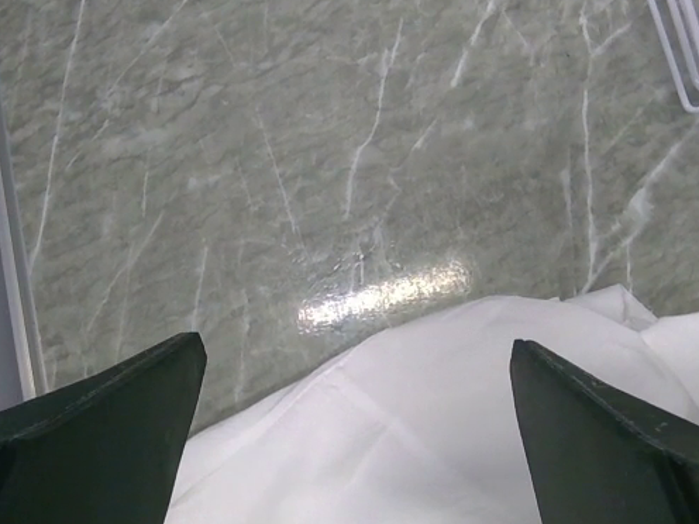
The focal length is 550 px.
Estimate the true distance between the point at column 152, row 431 and the point at column 374, row 88. Give it in mm. 281 mm
Camera-to-point at column 152, row 431 range, in mm? 119 mm
Is the camera closer to the point at column 189, row 462 than to the point at column 374, row 88? Answer yes or no. yes
